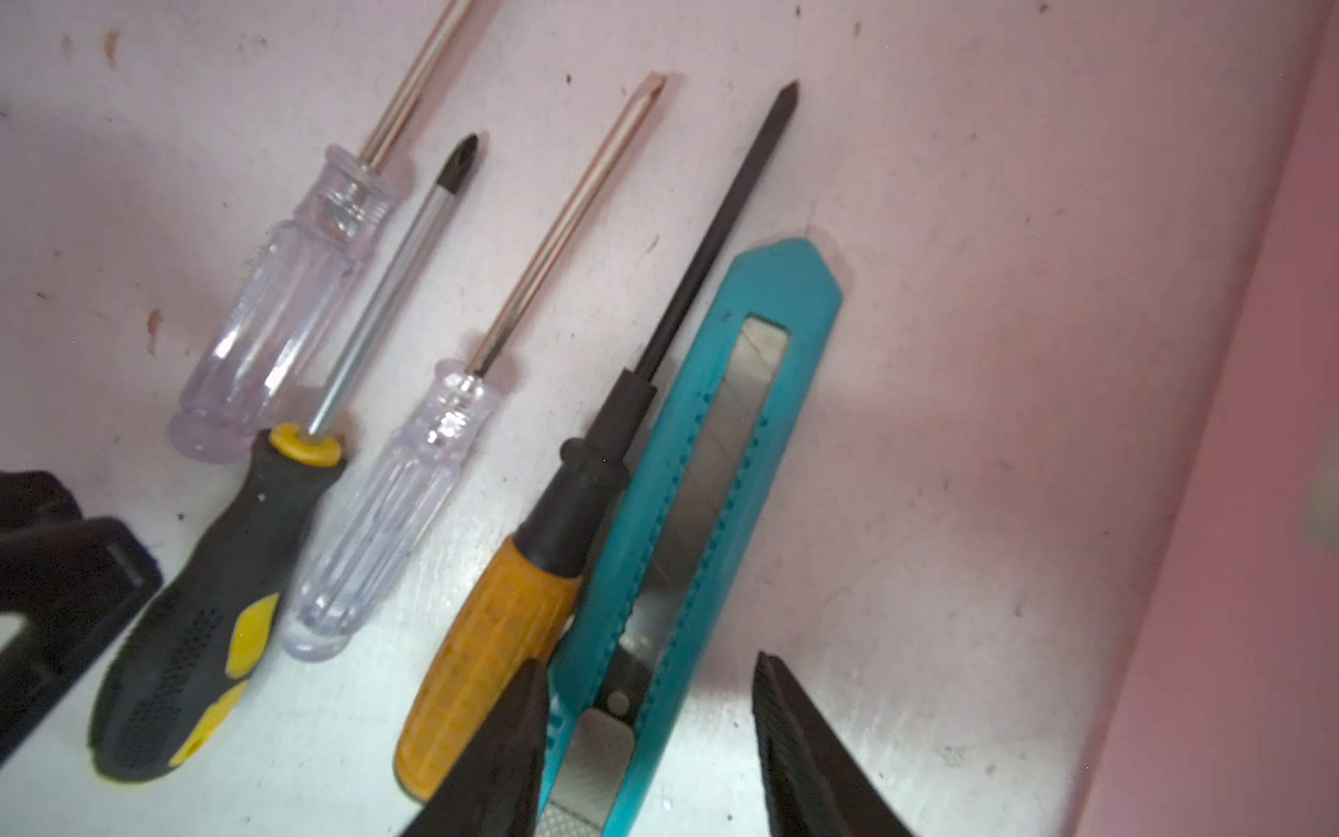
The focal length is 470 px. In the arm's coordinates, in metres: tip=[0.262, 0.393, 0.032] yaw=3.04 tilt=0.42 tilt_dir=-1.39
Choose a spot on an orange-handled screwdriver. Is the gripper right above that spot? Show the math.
Orange-handled screwdriver: at (492, 637)
Where the gripper would land: (643, 659)
Gap right in the picture ≈ -0.030 m
Gap up in the picture ≈ 0.007 m
Picture right, in the arm's axes = (cos(yaw), sin(yaw)) = (cos(3.04), sin(3.04)) = (-0.995, 0.101)
Picture up, in the arm's axes = (-sin(yaw), cos(yaw)) = (-0.101, -0.995)
Move = gap right × picture right + gap up × picture up = -0.030 × (-0.995, 0.101) + 0.007 × (-0.101, -0.995) = (0.029, -0.010) m
Goal = tip + move = (0.262, 0.393) + (0.029, -0.010) = (0.291, 0.383) m
Distance to move = √(0.029² + (-0.010)²) = 0.031 m
Lined up (within 0.02 m)? 0.031 ≥ 0.02, so no
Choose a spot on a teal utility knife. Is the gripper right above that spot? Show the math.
Teal utility knife: at (724, 448)
Where the gripper would land: (643, 659)
Gap right in the picture ≈ 0.018 m
Gap up in the picture ≈ 0.043 m
Picture right, in the arm's axes = (cos(yaw), sin(yaw)) = (cos(3.04), sin(3.04)) = (-0.995, 0.101)
Picture up, in the arm's axes = (-sin(yaw), cos(yaw)) = (-0.101, -0.995)
Move = gap right × picture right + gap up × picture up = 0.018 × (-0.995, 0.101) + 0.043 × (-0.101, -0.995) = (-0.022, -0.041) m
Goal = tip + move = (0.262, 0.393) + (-0.022, -0.041) = (0.240, 0.352) m
Distance to move = √((-0.022)² + (-0.041)²) = 0.047 m
Lined up (within 0.02 m)? 0.047 ≥ 0.02, so no
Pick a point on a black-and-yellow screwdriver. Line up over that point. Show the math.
Black-and-yellow screwdriver: at (210, 602)
Where the gripper would land: (643, 659)
Gap right in the picture ≈ -0.096 m
Gap up in the picture ≈ 0.011 m
Picture right, in the arm's axes = (cos(yaw), sin(yaw)) = (cos(3.04), sin(3.04)) = (-0.995, 0.101)
Picture up, in the arm's axes = (-sin(yaw), cos(yaw)) = (-0.101, -0.995)
Move = gap right × picture right + gap up × picture up = -0.096 × (-0.995, 0.101) + 0.011 × (-0.101, -0.995) = (0.094, -0.021) m
Goal = tip + move = (0.262, 0.393) + (0.094, -0.021) = (0.356, 0.372) m
Distance to move = √(0.094² + (-0.021)²) = 0.096 m
Lined up before moving (within 0.02 m)? 0.096 ≥ 0.02, so no
